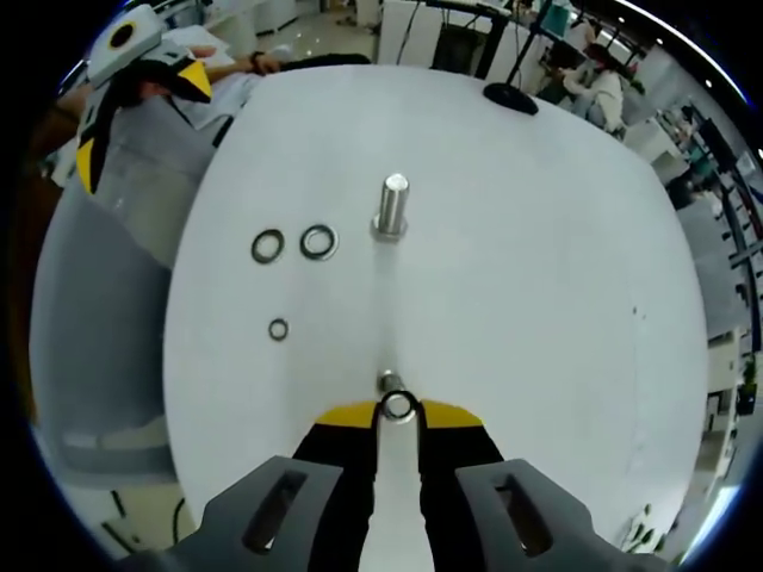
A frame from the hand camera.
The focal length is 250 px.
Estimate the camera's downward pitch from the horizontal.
about 72°
